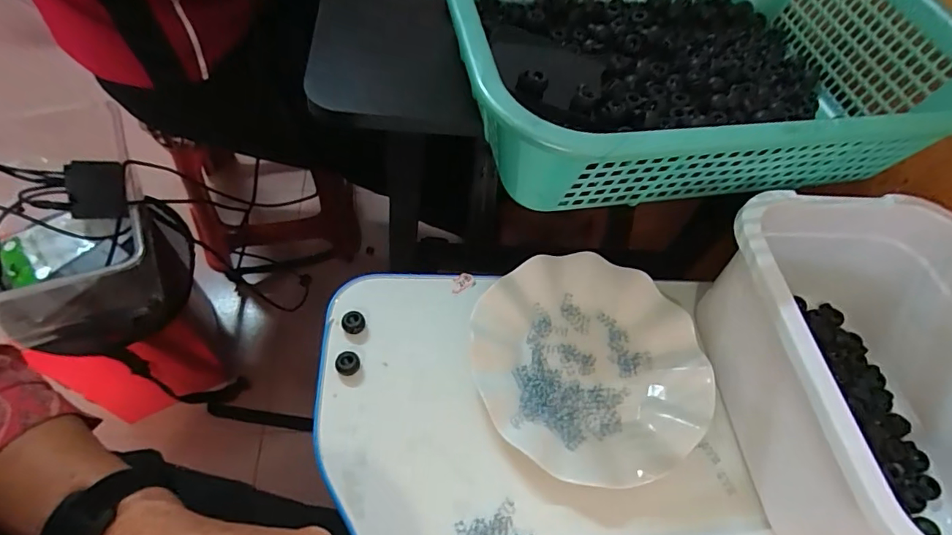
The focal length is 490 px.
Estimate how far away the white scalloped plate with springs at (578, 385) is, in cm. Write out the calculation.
Opposite edges: (473, 369), (713, 369)
Real span ≈ 18.6 cm
Span in pixels = 713 − 473 = 240 px
Depth = focal length × real span ÷ span in pixels = 490 × 18.6 ÷ 240 = 38.0 cm
